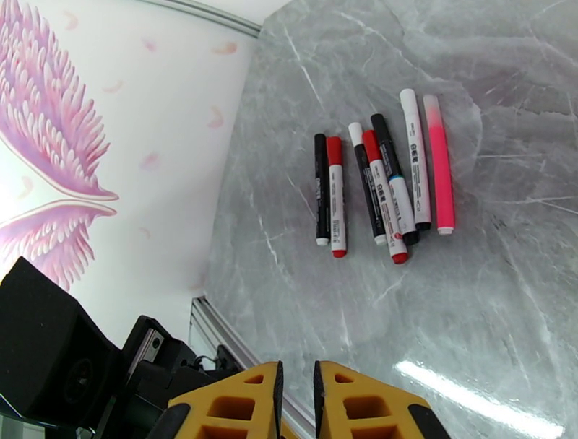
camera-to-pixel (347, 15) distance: 38.5 cm.
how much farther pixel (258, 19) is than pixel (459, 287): 42.2 cm.
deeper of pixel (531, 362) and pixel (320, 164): Pixel (320, 164).
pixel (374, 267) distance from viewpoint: 30.6 cm.
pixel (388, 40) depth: 31.6 cm.
